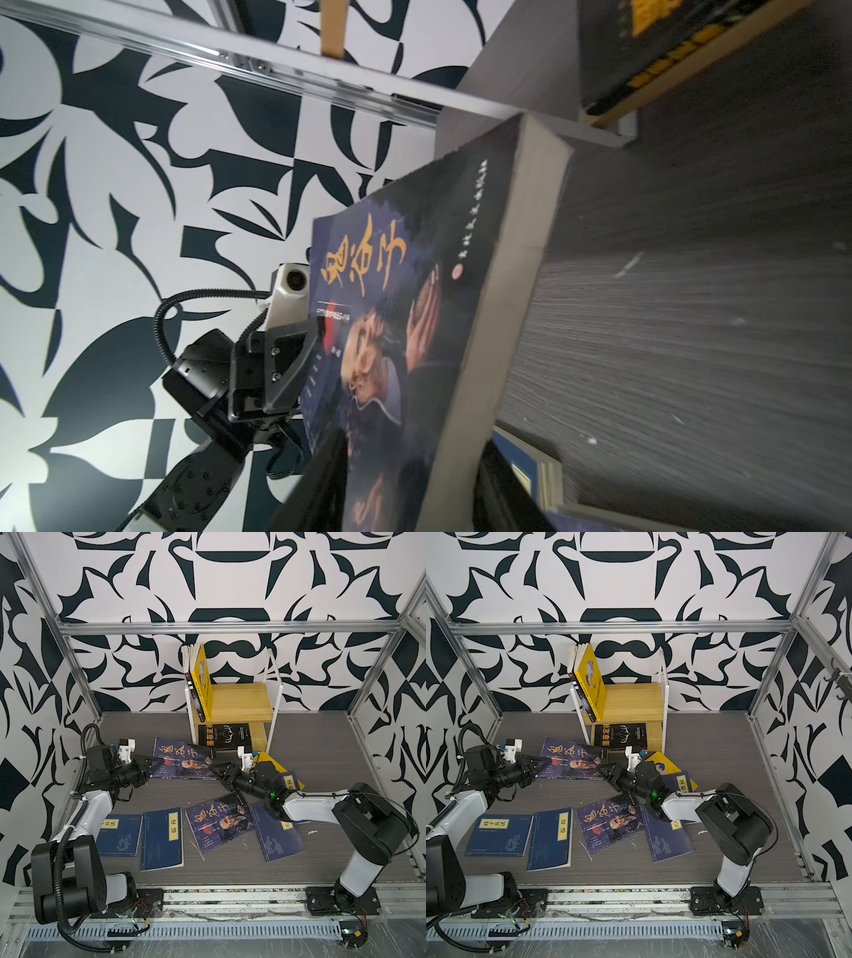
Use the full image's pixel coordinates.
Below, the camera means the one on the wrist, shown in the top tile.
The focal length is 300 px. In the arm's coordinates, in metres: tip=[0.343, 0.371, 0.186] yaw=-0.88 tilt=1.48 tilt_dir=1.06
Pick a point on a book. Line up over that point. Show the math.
Book: at (415, 322)
Going straight down, the gripper lands at: (403, 439)
Offset right in the image ≈ 0.024 m
Offset up in the image ≈ 0.026 m
Image right, in the arm's axes = (cos(yaw), sin(yaw)) = (cos(-0.88), sin(-0.88)) = (0.637, -0.771)
Image up, in the arm's axes = (-sin(yaw), cos(yaw)) = (0.771, 0.637)
Move = offset right × image right + offset up × image up = 0.024 × (0.637, -0.771) + 0.026 × (0.771, 0.637) = (0.035, -0.002) m
New position = tip + move = (0.343, 0.371) + (0.035, -0.002) = (0.378, 0.369) m
Length of the move = √(0.035² + (-0.002)²) = 0.035 m
Already lined up (within 0.02 m)? 0.035 ≥ 0.02, so no
